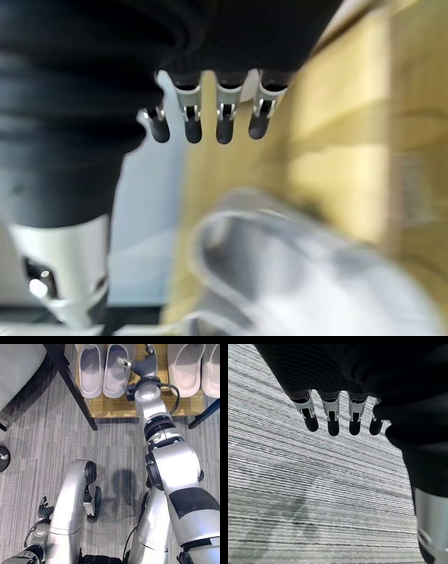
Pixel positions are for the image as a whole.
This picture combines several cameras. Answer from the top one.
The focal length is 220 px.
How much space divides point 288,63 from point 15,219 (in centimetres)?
9.4

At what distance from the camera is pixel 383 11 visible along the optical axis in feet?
0.51

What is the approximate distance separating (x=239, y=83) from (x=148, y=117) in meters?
0.06

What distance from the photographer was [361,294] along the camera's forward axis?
0.366 feet

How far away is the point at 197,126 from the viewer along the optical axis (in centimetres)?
16.0

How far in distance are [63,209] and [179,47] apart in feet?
0.18

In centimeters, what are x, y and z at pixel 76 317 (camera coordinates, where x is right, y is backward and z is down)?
(-5.5, -8.8, 5.5)

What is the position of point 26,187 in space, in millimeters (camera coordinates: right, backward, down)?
(-48, -56, 2)

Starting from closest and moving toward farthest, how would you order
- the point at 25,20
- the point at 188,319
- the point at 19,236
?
the point at 25,20
the point at 19,236
the point at 188,319

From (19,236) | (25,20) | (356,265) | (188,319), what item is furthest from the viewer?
(188,319)

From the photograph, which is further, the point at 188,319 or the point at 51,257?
the point at 188,319

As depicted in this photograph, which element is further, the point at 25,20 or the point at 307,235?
the point at 307,235

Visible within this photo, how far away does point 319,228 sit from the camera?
0.14m

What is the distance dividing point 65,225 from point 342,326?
139 mm

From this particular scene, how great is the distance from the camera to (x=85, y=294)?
85 millimetres

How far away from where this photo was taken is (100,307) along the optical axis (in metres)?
0.10

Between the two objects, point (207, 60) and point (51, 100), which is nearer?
point (51, 100)

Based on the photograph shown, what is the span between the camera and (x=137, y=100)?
0.06m

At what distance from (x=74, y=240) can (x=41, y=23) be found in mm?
57

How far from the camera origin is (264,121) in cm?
14.2

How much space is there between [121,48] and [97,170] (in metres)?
0.03

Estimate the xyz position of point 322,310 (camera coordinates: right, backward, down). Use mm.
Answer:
(62, -126, 75)

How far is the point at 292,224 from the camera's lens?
0.15 m
